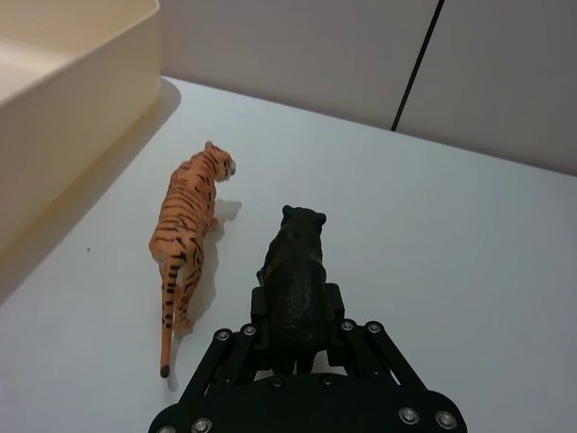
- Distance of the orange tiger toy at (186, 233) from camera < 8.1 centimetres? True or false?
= False
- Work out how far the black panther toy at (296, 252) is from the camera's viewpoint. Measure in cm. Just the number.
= 16.2
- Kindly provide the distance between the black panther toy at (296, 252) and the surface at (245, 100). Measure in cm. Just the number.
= 23.7
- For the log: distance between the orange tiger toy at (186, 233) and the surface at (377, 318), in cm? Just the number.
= 11.7
